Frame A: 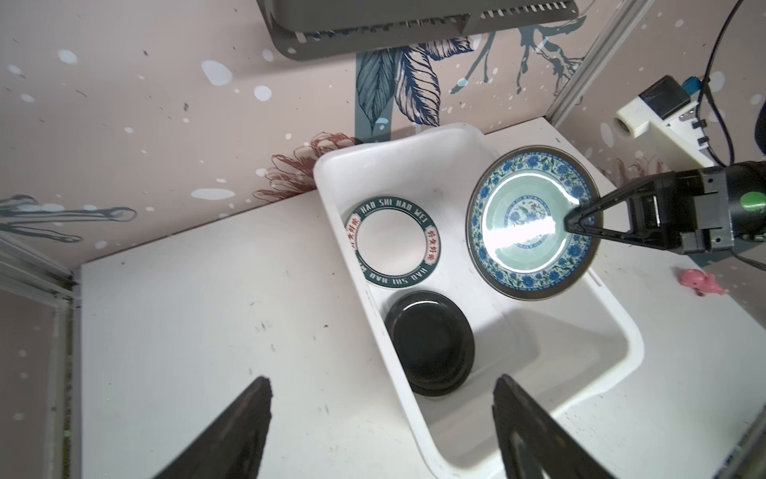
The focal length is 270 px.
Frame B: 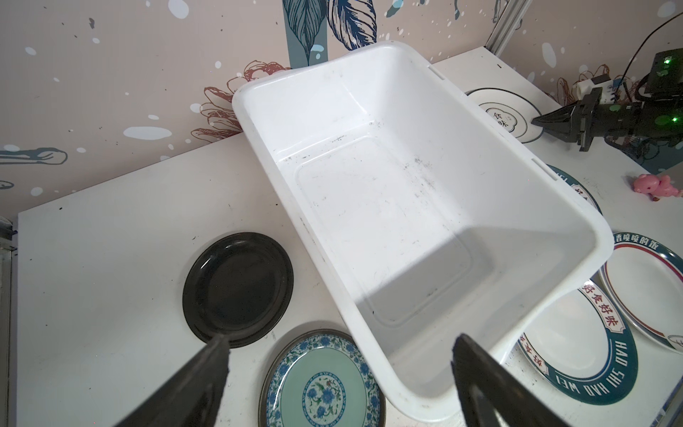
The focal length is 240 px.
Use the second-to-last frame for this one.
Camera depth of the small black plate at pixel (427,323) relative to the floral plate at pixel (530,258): farther.
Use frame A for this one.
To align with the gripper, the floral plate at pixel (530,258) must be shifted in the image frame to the left.
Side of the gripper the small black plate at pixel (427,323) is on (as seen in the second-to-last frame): right
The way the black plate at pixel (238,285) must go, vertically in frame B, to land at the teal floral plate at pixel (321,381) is down.
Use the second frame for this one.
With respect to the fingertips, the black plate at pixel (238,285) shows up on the left side of the frame.
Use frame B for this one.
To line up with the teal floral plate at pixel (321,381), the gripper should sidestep left.
